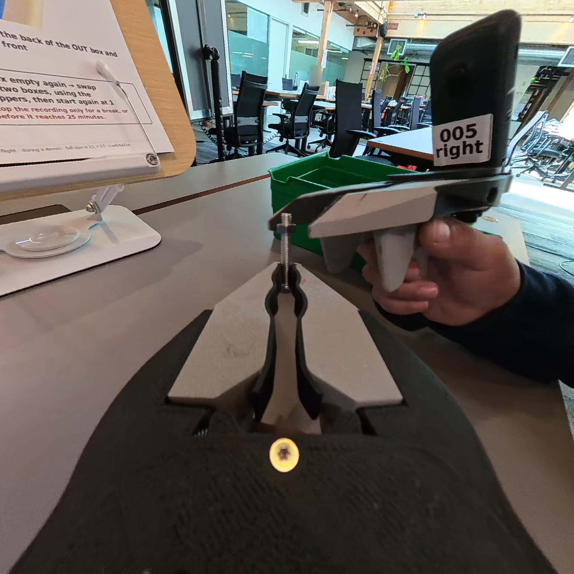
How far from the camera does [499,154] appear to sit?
16.5cm

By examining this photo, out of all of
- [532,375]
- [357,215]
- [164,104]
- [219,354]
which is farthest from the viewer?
[164,104]

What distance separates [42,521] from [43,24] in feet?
1.204

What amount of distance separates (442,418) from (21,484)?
0.224 meters

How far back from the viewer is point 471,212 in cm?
17.9

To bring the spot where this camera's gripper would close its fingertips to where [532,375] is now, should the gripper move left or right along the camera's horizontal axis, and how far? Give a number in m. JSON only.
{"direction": "right", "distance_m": 0.224}

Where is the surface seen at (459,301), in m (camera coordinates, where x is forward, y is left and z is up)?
(0.201, -0.144, -0.012)

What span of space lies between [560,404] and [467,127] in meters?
0.252

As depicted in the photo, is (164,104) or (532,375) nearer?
(532,375)

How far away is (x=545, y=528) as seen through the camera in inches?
5.90

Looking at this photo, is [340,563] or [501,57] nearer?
[340,563]

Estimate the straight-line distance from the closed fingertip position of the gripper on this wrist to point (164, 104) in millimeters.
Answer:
274

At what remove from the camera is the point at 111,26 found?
0.241 m

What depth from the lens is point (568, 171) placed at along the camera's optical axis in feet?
14.880

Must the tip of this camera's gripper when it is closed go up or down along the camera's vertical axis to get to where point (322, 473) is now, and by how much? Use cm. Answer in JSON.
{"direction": "down", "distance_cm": 5.1}

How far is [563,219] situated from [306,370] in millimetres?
4651

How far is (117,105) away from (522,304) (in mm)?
418

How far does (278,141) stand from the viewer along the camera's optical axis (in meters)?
4.549

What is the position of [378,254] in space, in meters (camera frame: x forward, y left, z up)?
(0.131, -0.050, 0.018)

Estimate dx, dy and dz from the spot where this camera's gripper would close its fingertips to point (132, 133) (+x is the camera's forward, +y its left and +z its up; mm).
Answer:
(99, 160, 146)

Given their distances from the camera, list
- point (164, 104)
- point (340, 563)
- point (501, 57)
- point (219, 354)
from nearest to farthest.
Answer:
point (340, 563), point (219, 354), point (501, 57), point (164, 104)

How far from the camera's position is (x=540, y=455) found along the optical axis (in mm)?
182

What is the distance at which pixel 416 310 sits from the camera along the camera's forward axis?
0.649 ft

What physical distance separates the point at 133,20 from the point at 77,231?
0.251 metres

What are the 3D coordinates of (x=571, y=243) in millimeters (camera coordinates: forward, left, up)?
(2490, -2945, 447)

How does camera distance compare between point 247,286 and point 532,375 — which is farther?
point 532,375

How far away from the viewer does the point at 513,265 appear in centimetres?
18.3
